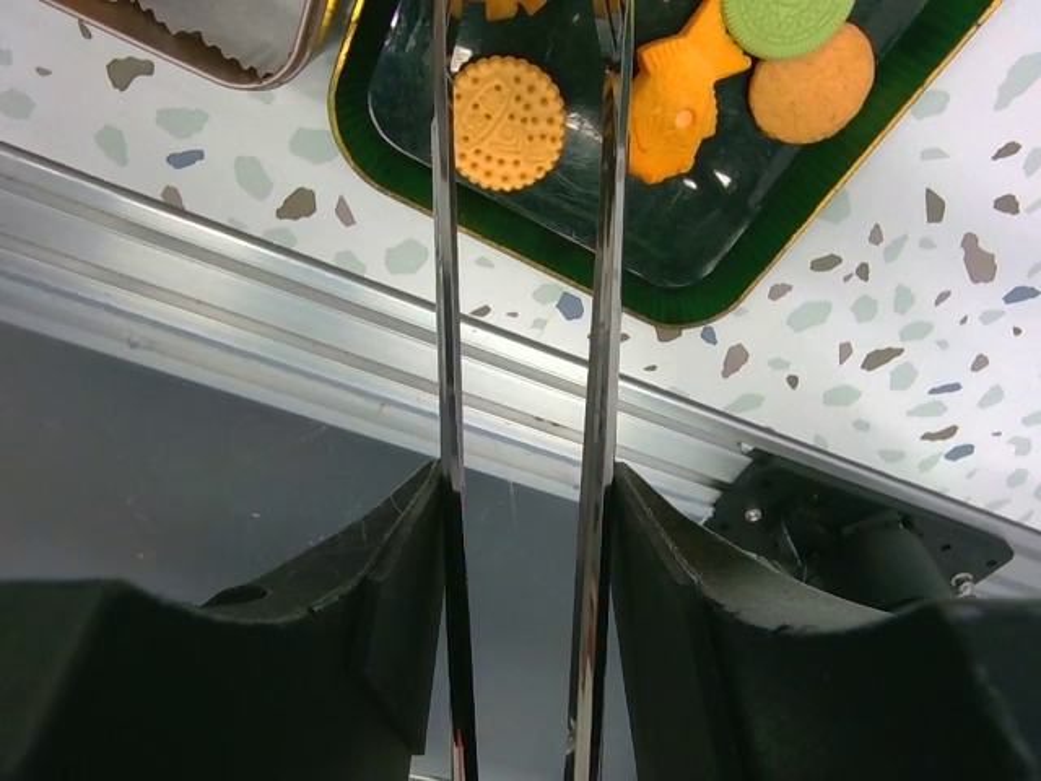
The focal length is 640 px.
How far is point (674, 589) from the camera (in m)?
0.080
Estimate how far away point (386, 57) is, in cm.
23.1
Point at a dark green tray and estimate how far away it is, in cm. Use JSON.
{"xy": [703, 239], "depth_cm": 27.8}
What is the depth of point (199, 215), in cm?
27.3
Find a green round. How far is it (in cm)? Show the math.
Pixel: (768, 28)
Endpoints: (729, 29), (836, 29)
Size in the image = 836 - 729 = 107 px
Actual size: about 3.6 cm
Distance from the camera = focal length * actual size / size in the image = 640 * 3.6 / 107 = 21.5 cm
